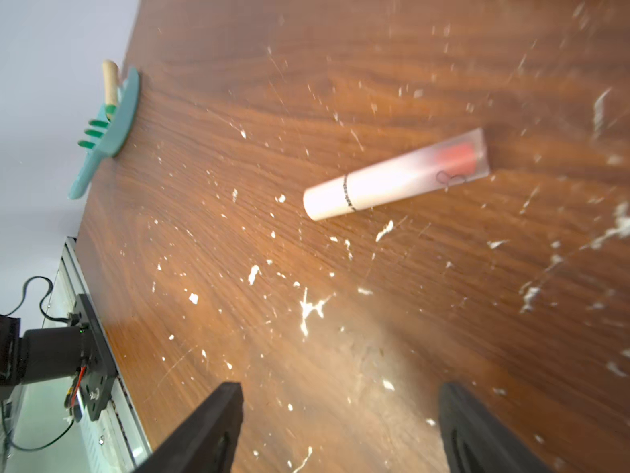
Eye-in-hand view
How far across, left or right, is the pale pink tube from the jaws?
(A) left by 3 cm
(B) right by 3 cm
(B) right by 3 cm
Ignoring left-right and up-down, how far ahead of the fingers along the tool axis is the pale pink tube?
(A) 7 cm
(B) 4 cm
(A) 7 cm
How far should the fingers shift up or down, in the wrist frame, to be in line with the pale pink tube?
(A) up by 5 cm
(B) down by 5 cm
(A) up by 5 cm
